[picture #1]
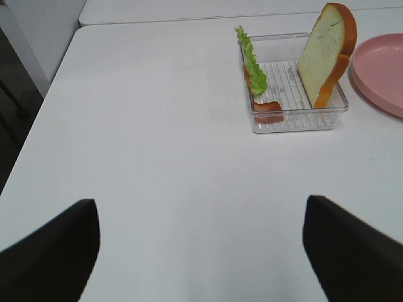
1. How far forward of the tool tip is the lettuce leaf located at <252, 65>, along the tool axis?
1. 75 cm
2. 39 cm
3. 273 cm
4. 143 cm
2
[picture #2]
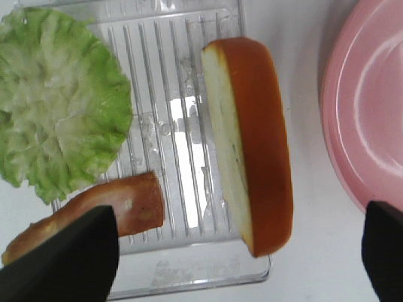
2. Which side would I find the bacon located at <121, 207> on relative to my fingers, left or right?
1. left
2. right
1
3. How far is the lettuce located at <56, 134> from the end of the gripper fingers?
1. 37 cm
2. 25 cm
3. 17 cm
3
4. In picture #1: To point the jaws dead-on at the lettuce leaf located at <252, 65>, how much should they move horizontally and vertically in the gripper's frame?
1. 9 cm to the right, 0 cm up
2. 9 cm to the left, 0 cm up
1
